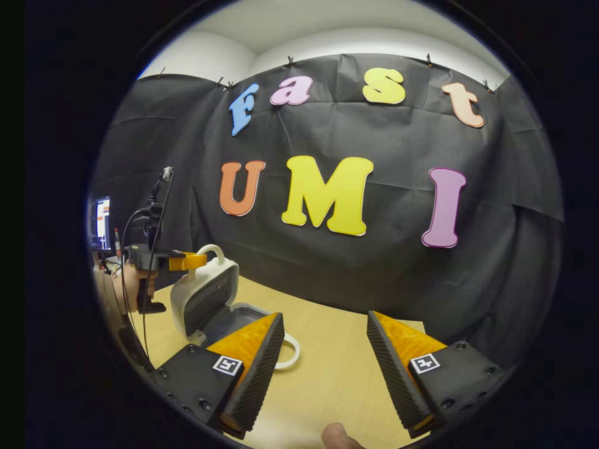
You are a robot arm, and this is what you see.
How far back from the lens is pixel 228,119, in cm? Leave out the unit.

104.9

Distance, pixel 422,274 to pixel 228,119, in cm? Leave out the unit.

143.8

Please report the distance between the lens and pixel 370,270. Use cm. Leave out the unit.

67.3

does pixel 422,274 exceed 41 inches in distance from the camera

no

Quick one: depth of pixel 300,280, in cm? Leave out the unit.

82.3

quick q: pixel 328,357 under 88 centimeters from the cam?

yes

